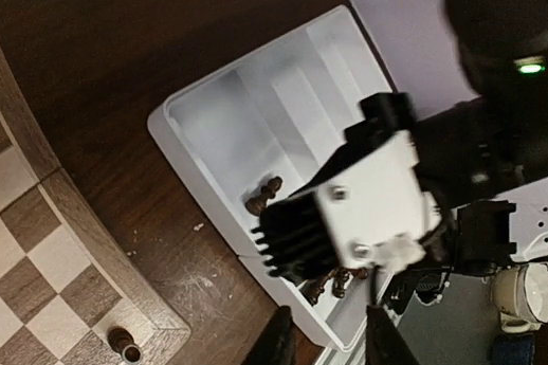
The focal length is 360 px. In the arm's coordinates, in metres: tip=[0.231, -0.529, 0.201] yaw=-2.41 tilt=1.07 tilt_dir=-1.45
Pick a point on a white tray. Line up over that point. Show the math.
White tray: pixel (270, 115)
Going straight down, the gripper lands at: (149, 282)
Offset right in the image ≈ 0.096 m
Offset up in the image ≈ 0.152 m
Image right, in the arm's axes = (cos(yaw), sin(yaw)) = (cos(-2.41), sin(-2.41)) = (-0.744, -0.668)
Image up, in the arm's axes = (-sin(yaw), cos(yaw)) = (0.668, -0.744)
Move = offset right * image right + offset up * image up = 0.096 * (-0.744, -0.668) + 0.152 * (0.668, -0.744) = (0.030, -0.177) m
New position = tip + move = (0.231, -0.529) + (0.030, -0.177) = (0.261, -0.706) m
Length of the move = sqrt(0.030^2 + (-0.177)^2) = 0.180 m
Already lined up (within 0.02 m)? 0.180 >= 0.02, so no
